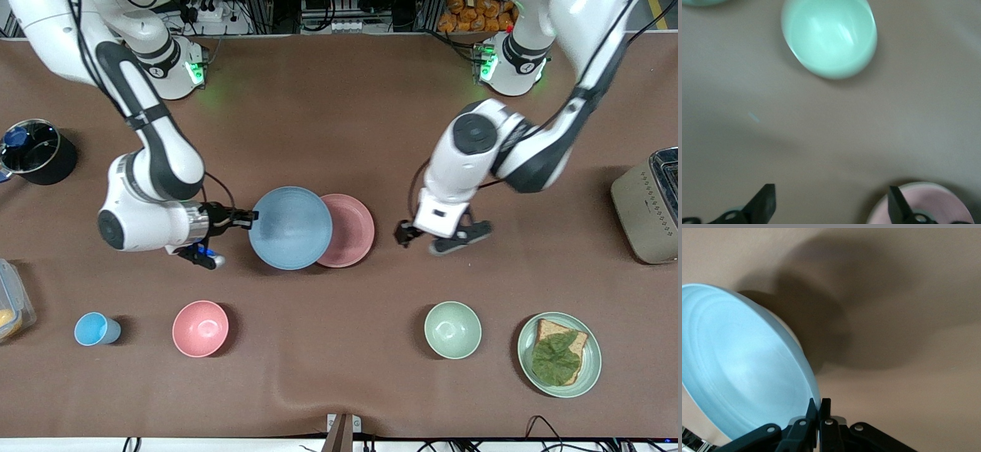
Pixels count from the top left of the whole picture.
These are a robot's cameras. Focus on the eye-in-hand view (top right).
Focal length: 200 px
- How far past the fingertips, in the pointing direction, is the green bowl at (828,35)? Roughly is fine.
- 18 centimeters
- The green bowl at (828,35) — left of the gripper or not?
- yes
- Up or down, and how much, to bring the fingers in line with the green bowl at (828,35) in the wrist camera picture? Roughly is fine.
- 19 centimeters up
